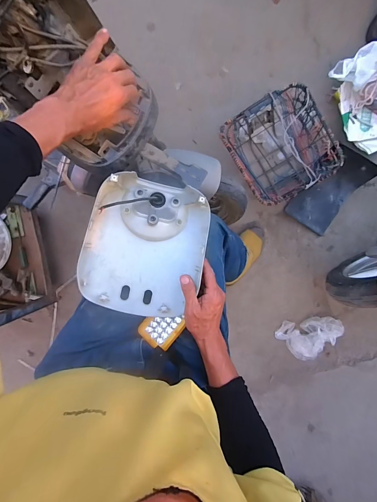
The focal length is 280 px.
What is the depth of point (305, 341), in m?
1.044
